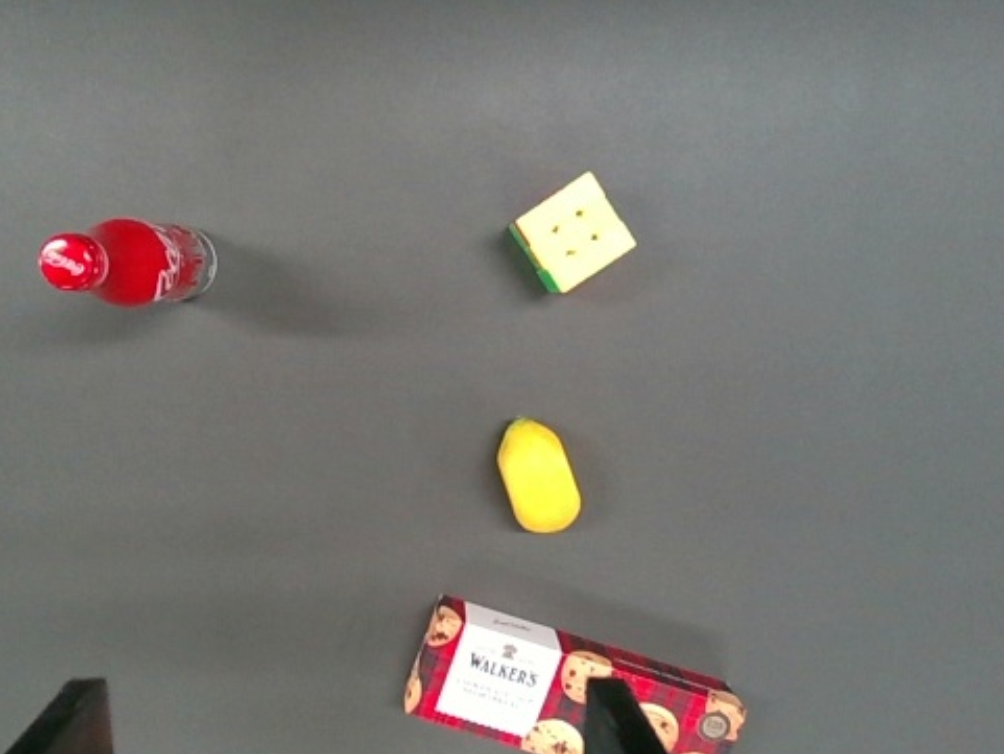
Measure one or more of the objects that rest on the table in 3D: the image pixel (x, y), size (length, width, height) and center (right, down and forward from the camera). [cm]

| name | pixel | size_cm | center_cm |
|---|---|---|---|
| red bottle | [117, 262] | [4.7, 4.5, 20.0] | [-20.0, -6.8, 45.8] |
| yellow mango | [533, 462] | [7.5, 4.5, 5.8] | [2.2, 6.7, 57.2] |

